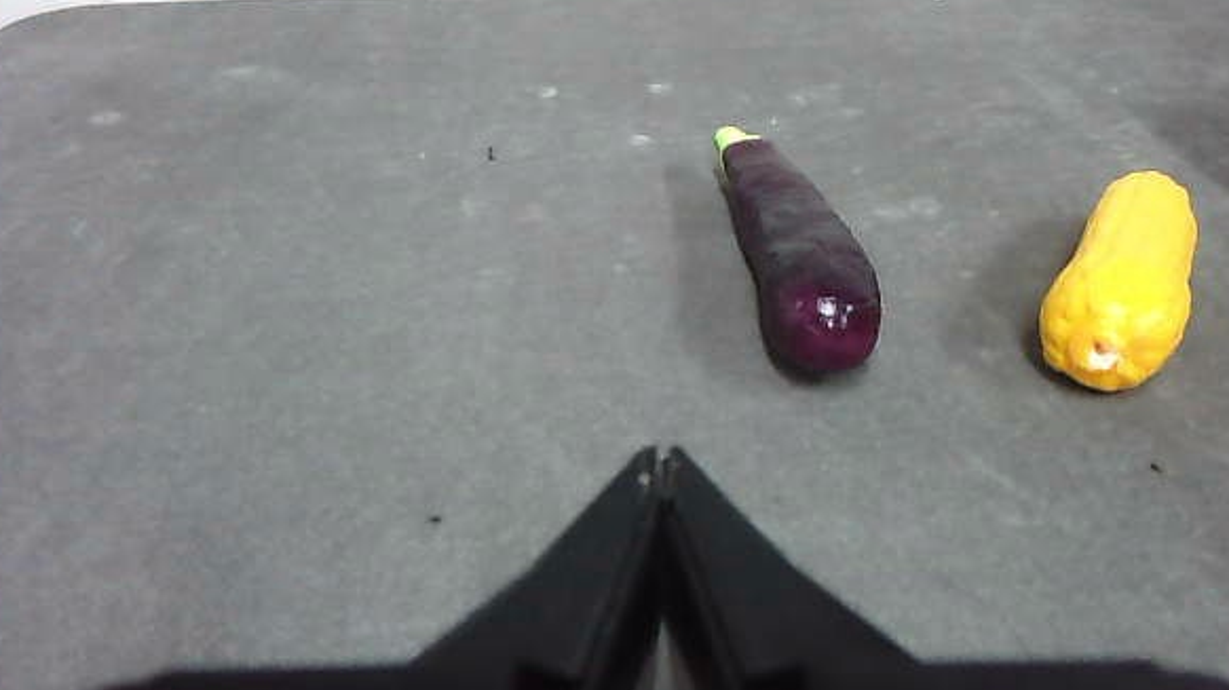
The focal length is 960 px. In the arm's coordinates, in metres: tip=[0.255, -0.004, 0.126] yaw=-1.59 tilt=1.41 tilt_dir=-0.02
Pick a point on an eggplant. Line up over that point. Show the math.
Eggplant: at (801, 250)
Where the gripper would land: below the image
Offset right in the image ≈ 0.050 m
Offset up in the image ≈ 0.193 m
Image right, in the arm's axes = (cos(yaw), sin(yaw)) = (cos(-1.59), sin(-1.59)) = (-0.019, -1.000)
Image up, in the arm's axes = (-sin(yaw), cos(yaw)) = (1.000, -0.019)
Move = offset right × image right + offset up × image up = 0.050 × (-0.019, -1.000) + 0.193 × (1.000, -0.019) = (0.192, -0.054) m
Goal = tip + move = (0.255, -0.004) + (0.192, -0.054) = (0.447, -0.058) m
Distance to move = √(0.192² + (-0.054)²) = 0.199 m
Lined up already (within 0.02 m)? 0.199 ≥ 0.02, so no
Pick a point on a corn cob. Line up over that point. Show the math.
Corn cob: at (1118, 279)
Where the gripper would land: below the image
Offset right in the image ≈ 0.151 m
Offset up in the image ≈ 0.171 m
Image right, in the arm's axes = (cos(yaw), sin(yaw)) = (cos(-1.59), sin(-1.59)) = (-0.019, -1.000)
Image up, in the arm's axes = (-sin(yaw), cos(yaw)) = (1.000, -0.019)
Move = offset right × image right + offset up × image up = 0.151 × (-0.019, -1.000) + 0.171 × (1.000, -0.019) = (0.168, -0.154) m
Goal = tip + move = (0.255, -0.004) + (0.168, -0.154) = (0.423, -0.158) m
Distance to move = √(0.168² + (-0.154)²) = 0.228 m
Lined up already (within 0.02 m)? 0.228 ≥ 0.02, so no
